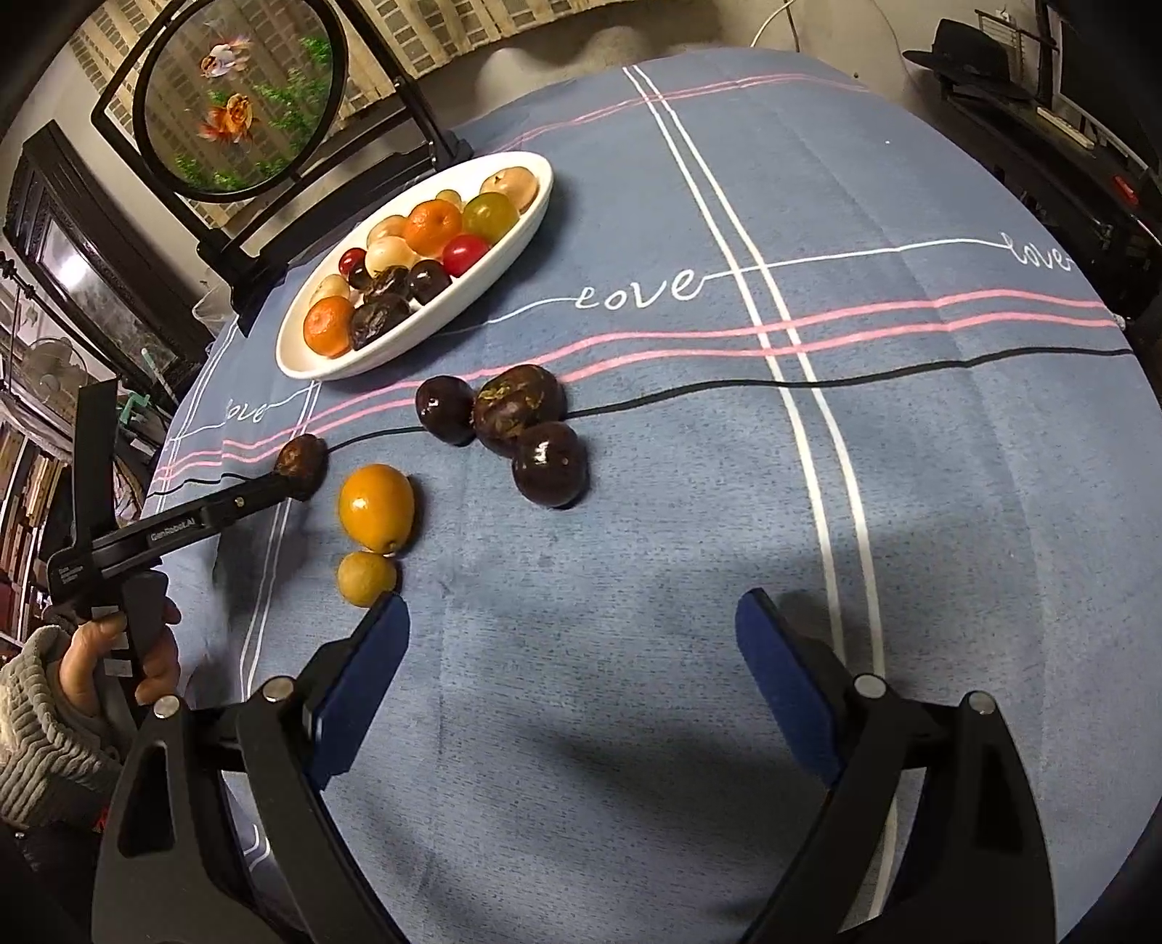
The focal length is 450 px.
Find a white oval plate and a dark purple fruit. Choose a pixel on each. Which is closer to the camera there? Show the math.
White oval plate: pixel (296, 359), depth ~ 28.6 cm
Dark purple fruit: pixel (441, 398), depth ~ 19.9 cm
Compare the depths: 19.9 < 28.6
Closer: dark purple fruit
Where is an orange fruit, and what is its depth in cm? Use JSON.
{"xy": [433, 224], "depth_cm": 26.9}
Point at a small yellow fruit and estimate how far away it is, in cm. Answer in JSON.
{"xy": [364, 575], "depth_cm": 17.7}
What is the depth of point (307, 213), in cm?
41.1
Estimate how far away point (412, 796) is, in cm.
13.7
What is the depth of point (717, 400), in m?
0.166
